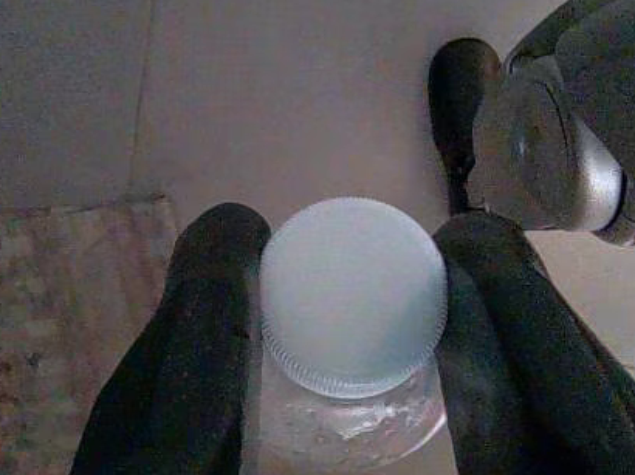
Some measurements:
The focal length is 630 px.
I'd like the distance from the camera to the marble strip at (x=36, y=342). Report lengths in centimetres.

69.5 cm

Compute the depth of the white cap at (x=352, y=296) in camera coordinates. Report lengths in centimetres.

8.8 cm

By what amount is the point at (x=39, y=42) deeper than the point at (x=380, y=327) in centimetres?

53.4 cm

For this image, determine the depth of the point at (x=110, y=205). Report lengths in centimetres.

65.8 cm

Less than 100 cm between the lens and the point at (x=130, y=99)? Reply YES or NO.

YES

